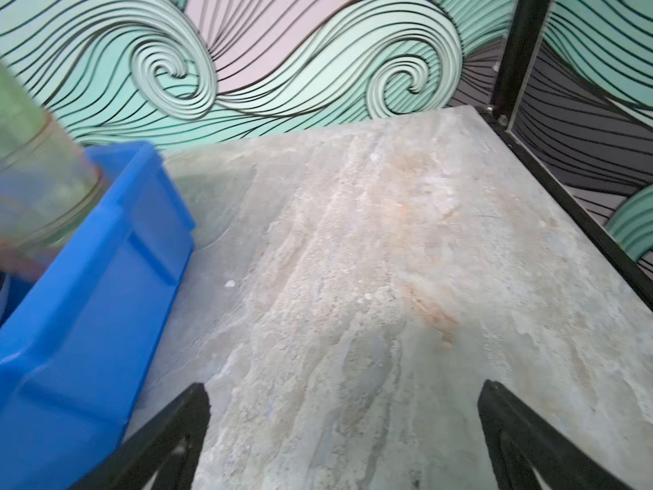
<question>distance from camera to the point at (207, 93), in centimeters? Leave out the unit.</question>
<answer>41.5</answer>
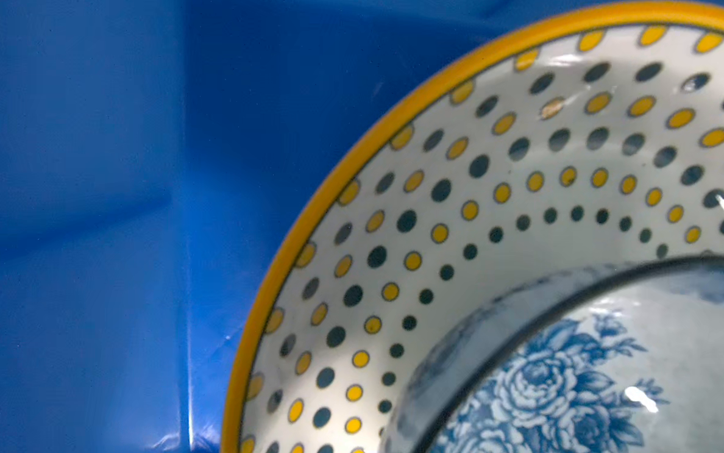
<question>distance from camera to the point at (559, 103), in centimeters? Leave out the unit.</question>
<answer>10.7</answer>
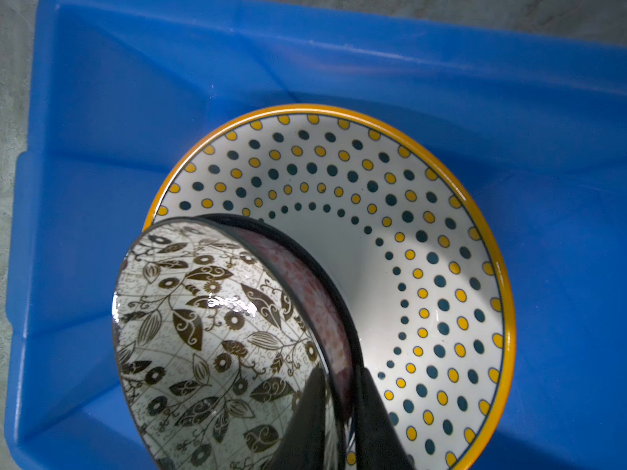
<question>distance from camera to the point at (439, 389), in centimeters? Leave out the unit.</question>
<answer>13.5</answer>
